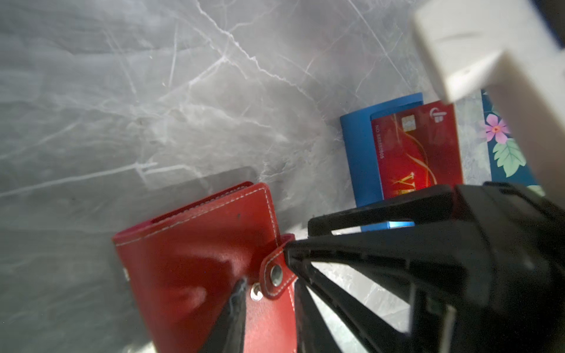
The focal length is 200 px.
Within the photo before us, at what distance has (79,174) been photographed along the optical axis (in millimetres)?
85

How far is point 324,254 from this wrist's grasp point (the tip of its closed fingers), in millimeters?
28

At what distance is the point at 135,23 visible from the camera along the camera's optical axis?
0.317ft

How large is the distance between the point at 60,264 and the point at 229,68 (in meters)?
0.120

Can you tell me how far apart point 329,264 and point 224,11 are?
0.183 m

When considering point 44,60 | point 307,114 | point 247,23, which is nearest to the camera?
point 44,60

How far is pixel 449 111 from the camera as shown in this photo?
142 mm

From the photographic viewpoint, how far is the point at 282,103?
0.140m

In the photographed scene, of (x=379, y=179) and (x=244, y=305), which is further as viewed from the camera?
(x=379, y=179)

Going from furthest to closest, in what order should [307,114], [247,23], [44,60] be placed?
[307,114], [247,23], [44,60]

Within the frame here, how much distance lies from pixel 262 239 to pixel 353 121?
0.119m

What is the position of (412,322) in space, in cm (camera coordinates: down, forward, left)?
(4.7, 6.8, -4.7)

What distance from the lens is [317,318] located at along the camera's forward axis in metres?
0.072

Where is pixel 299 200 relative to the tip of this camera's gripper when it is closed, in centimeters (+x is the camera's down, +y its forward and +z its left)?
(-3.4, 5.0, -1.7)

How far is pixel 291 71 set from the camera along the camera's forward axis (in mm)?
145

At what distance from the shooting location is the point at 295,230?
142 mm

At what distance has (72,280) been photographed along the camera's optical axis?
0.270 ft

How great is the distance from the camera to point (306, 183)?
14.9 centimetres

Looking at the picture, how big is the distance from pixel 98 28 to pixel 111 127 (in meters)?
0.043

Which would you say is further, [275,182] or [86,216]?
[275,182]

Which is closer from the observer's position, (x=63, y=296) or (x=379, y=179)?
(x=63, y=296)

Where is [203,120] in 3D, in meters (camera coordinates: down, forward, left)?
(-0.029, 0.111, 0.041)

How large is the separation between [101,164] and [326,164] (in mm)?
140

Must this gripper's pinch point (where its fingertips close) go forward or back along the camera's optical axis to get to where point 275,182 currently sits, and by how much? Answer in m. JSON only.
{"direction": "forward", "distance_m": 0.039}

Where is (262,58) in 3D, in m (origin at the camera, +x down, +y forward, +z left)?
(-0.074, 0.132, 0.009)

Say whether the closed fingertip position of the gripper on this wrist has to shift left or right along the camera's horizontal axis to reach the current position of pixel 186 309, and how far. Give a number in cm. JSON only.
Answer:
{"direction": "left", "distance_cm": 3.9}

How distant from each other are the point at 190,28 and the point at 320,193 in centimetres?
13.1
